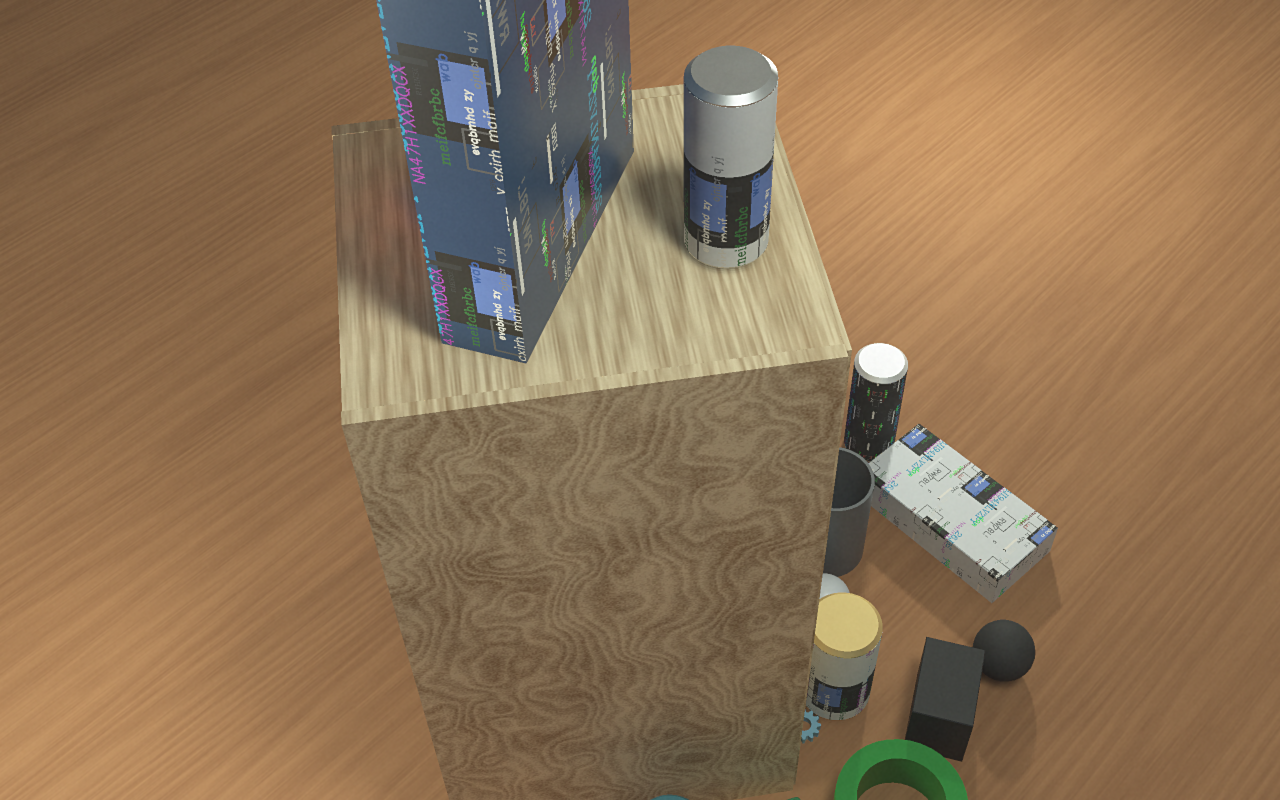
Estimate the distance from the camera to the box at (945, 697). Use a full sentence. The distance from the camera to the box at (945, 697) is 1.29 meters.
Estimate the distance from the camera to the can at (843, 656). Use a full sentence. The distance from the camera to the can at (843, 656) is 1.26 meters.
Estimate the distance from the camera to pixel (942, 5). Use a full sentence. The distance from the camera to pixel (942, 5) is 2.05 meters.
